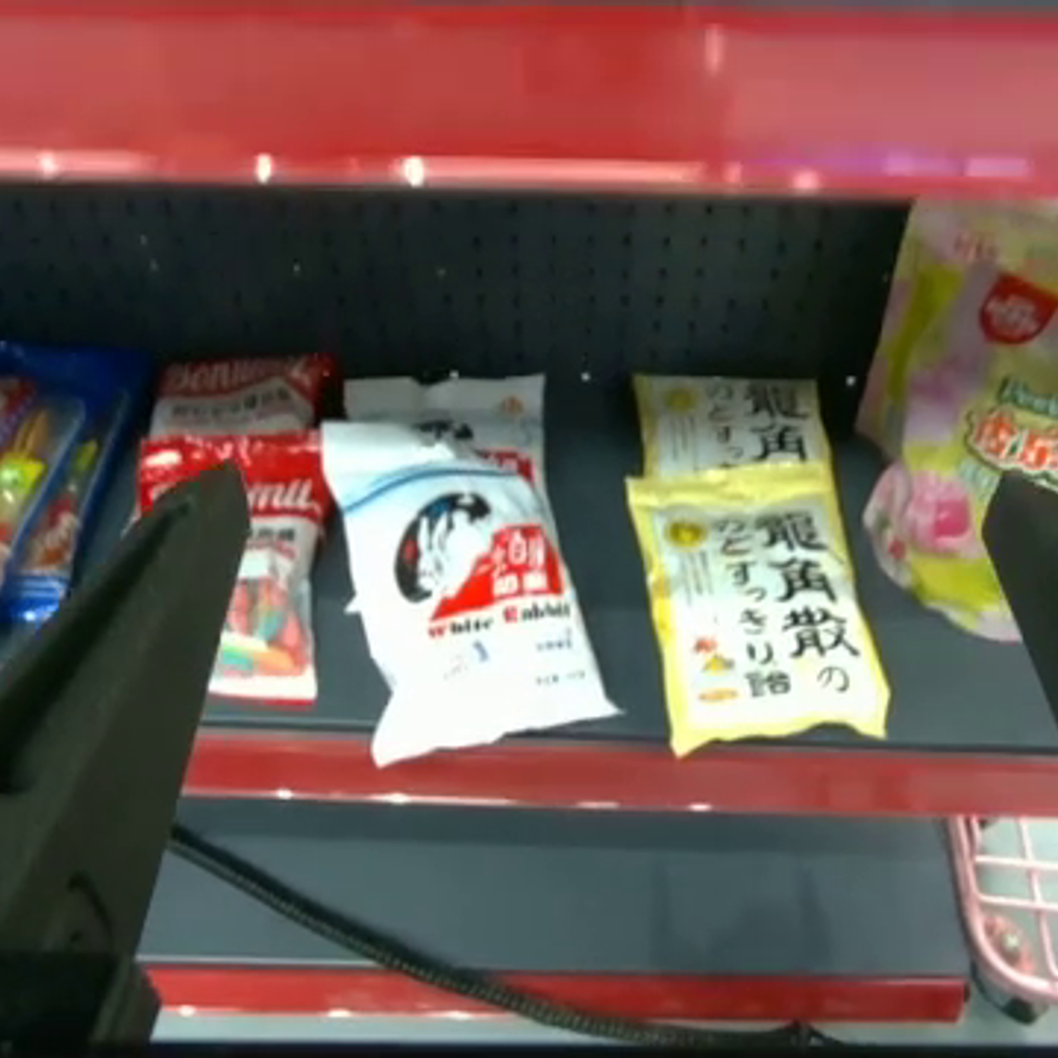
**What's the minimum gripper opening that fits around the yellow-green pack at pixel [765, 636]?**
10.2 cm

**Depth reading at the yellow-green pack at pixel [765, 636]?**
47.6 cm

